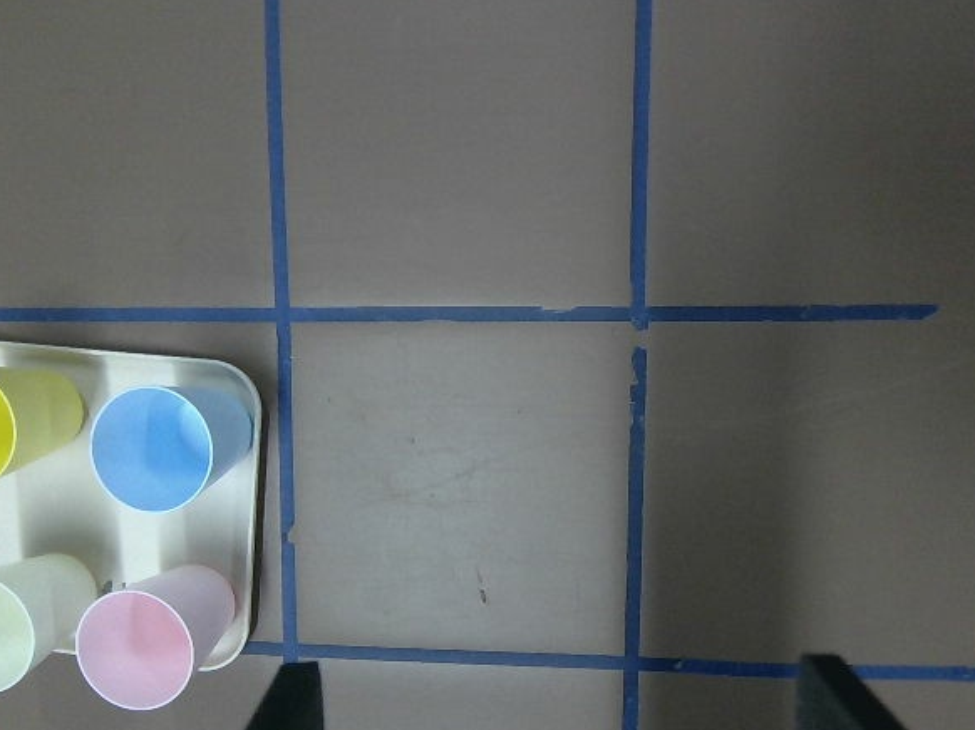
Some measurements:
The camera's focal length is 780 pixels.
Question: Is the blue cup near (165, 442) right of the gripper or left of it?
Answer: Left, no doubt.

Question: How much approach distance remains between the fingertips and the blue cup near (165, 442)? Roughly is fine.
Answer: About 36 cm along the axis.

